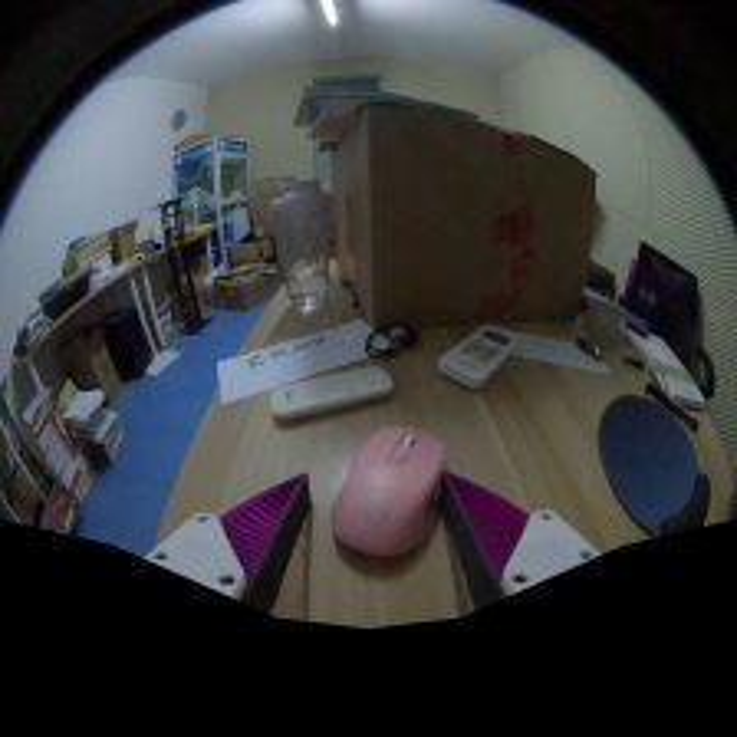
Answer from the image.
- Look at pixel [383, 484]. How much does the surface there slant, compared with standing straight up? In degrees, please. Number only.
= 83
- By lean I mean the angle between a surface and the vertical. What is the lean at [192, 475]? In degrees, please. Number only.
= 90
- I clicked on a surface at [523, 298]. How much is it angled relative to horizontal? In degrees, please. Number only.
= 88
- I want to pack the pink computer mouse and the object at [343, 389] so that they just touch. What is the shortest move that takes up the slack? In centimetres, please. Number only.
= 8
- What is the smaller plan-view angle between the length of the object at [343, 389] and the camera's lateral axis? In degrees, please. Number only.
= 15
